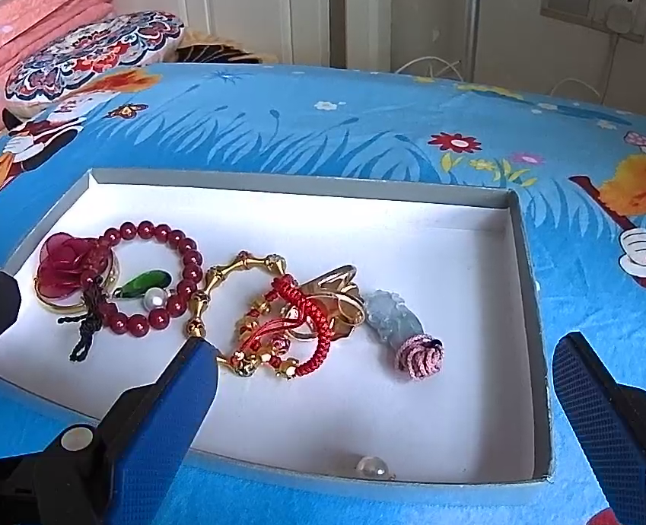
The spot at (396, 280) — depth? 251 mm
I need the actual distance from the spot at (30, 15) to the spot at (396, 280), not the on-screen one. 1176 mm
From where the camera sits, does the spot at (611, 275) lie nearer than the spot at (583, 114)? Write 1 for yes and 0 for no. 1
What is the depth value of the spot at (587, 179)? 314 mm
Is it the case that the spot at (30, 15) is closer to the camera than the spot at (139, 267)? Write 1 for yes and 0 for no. 0
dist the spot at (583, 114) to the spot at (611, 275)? 226 mm
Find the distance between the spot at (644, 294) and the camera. 228 mm
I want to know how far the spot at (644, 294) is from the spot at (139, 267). 303 mm
